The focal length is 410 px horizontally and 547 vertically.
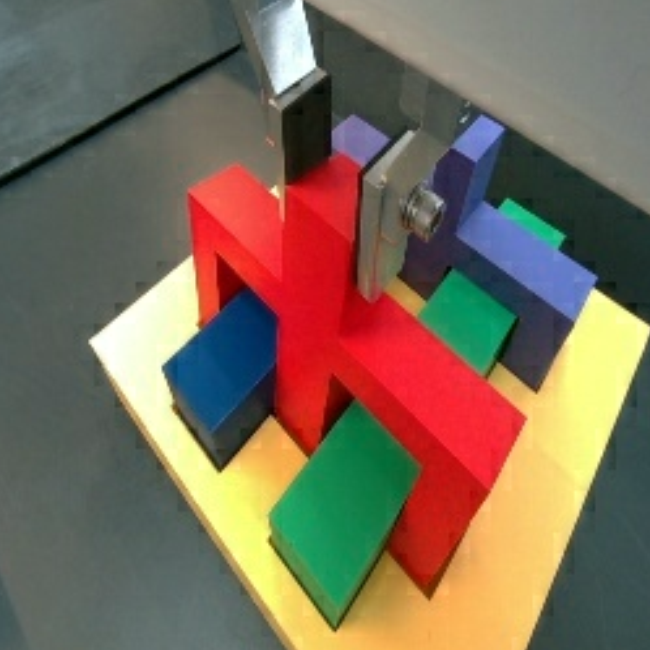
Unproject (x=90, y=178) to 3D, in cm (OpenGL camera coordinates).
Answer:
(-21.7, 10.1, -36.8)

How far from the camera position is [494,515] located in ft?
0.611

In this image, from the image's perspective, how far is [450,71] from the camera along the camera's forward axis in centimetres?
7.0

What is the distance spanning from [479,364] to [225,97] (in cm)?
36.4

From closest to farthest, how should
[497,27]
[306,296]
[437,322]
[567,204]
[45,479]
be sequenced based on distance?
1. [497,27]
2. [306,296]
3. [437,322]
4. [45,479]
5. [567,204]

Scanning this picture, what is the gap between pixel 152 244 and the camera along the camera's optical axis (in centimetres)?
33.3

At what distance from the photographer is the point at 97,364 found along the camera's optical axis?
10.93 inches

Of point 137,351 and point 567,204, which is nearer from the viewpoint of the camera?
point 137,351

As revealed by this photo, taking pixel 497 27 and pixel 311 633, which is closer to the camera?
pixel 497 27

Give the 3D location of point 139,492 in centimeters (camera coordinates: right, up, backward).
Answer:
(-11.0, -7.5, -23.9)

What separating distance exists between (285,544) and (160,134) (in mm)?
356

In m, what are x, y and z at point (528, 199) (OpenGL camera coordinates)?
(0.163, 0.076, -0.328)

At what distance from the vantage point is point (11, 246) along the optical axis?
0.326m

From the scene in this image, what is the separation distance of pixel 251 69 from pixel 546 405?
411 mm

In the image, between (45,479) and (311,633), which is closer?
(311,633)

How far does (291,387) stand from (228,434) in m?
0.032

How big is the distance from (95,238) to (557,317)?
336mm

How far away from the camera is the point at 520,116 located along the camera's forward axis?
66 millimetres

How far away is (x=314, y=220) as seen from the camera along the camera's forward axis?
5.17 inches

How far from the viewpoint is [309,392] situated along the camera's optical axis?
17.6cm

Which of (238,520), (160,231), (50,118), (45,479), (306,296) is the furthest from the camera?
(50,118)

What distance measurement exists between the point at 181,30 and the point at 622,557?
52.2cm

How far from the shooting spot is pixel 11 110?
0.361m
